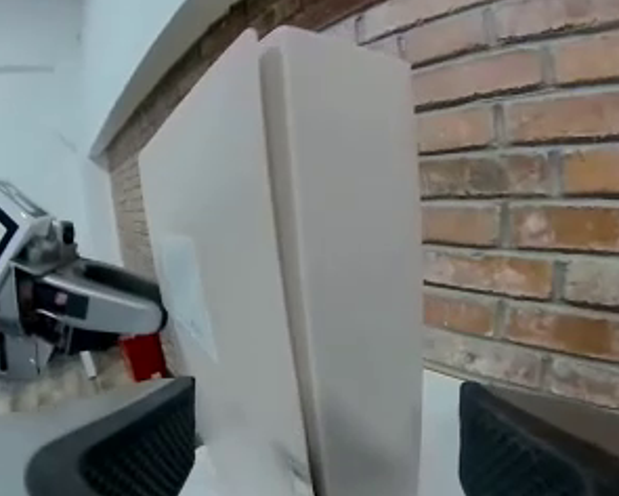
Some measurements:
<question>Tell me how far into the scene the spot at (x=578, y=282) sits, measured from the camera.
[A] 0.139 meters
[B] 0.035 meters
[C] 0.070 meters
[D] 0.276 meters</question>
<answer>[D]</answer>
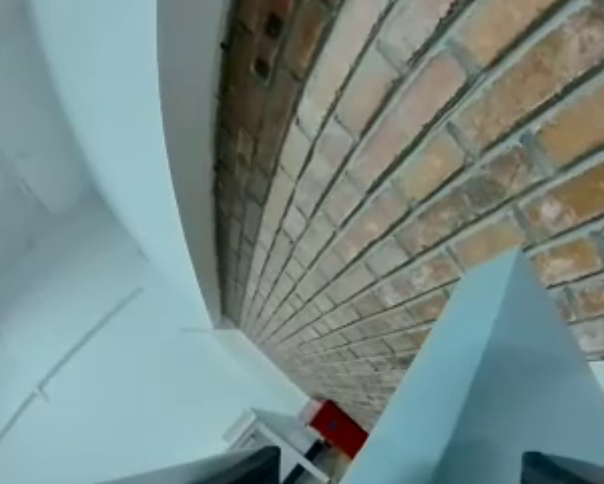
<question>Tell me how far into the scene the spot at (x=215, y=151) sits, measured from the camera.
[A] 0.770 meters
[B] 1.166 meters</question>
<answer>[A]</answer>
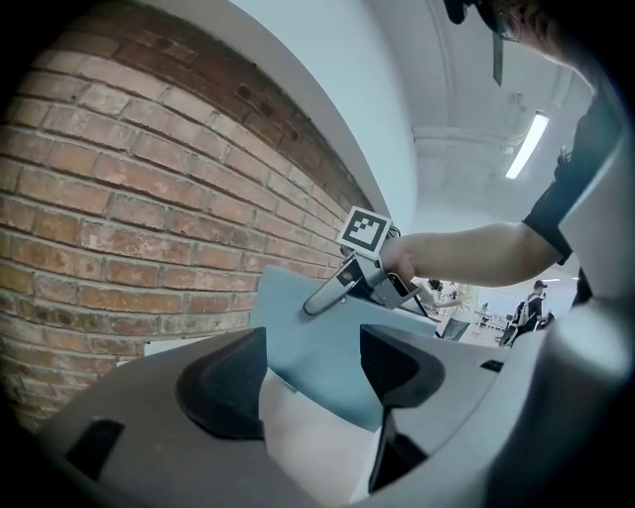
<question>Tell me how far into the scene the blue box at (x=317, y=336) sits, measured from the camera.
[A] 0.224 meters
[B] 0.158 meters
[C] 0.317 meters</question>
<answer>[A]</answer>
